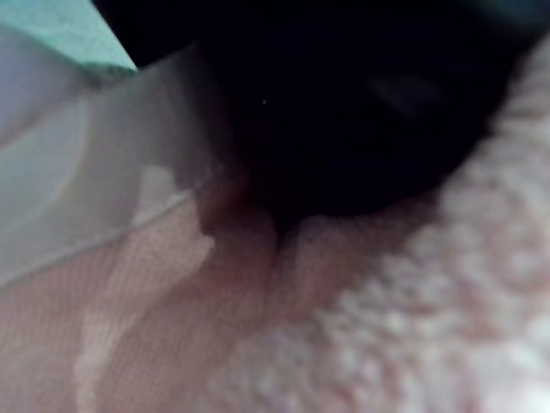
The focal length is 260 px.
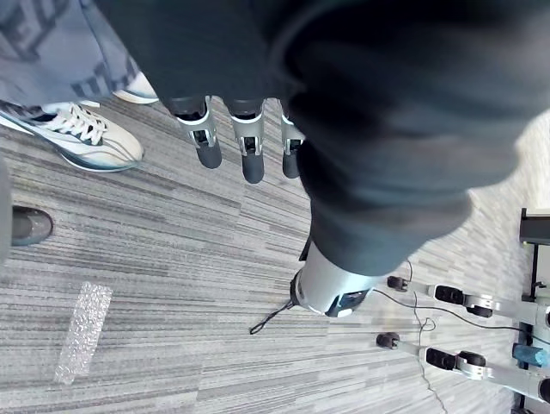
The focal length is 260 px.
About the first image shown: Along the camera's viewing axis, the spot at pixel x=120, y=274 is 6.6 cm out.
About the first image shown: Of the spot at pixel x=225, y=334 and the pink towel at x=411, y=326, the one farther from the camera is the spot at pixel x=225, y=334.
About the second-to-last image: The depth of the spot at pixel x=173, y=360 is 6.8 cm.
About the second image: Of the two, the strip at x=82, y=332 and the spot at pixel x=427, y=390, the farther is the spot at pixel x=427, y=390.
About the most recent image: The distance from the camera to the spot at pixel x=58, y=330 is 50.6 cm.
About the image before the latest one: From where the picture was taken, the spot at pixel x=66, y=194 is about 7.7 cm away.
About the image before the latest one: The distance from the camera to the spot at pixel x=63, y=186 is 7.4 cm.
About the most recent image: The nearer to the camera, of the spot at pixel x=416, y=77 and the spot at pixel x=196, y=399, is the spot at pixel x=416, y=77.
